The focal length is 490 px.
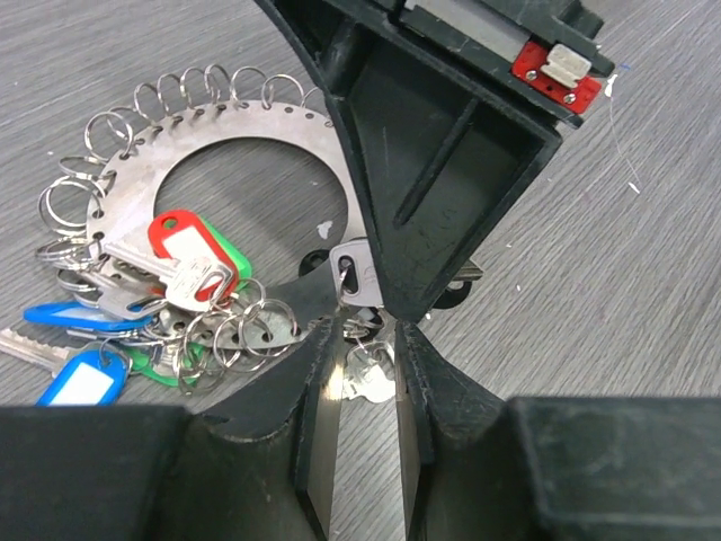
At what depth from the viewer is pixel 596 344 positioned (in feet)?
0.729

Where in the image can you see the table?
(34, 68)

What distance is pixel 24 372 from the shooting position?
7.07 inches

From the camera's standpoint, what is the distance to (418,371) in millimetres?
99

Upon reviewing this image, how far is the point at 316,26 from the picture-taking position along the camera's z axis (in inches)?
5.34

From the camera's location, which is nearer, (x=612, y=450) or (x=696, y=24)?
(x=612, y=450)

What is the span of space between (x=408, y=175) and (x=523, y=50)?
49mm

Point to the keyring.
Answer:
(238, 140)

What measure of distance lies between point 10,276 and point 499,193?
190mm

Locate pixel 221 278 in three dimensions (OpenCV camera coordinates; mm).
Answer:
(-54, 3, 191)

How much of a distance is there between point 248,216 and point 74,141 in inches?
3.58

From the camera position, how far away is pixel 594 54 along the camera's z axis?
101mm

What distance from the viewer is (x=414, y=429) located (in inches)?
3.04

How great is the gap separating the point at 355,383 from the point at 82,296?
4.37 inches

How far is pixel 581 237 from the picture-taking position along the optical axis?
25.3 centimetres

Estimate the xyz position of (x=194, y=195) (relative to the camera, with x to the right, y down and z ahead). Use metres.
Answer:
(-0.077, -0.035, 0.228)

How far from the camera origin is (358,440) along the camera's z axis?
186 millimetres

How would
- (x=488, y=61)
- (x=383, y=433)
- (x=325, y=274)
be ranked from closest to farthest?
1. (x=488, y=61)
2. (x=383, y=433)
3. (x=325, y=274)

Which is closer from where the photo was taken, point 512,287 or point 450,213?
point 450,213
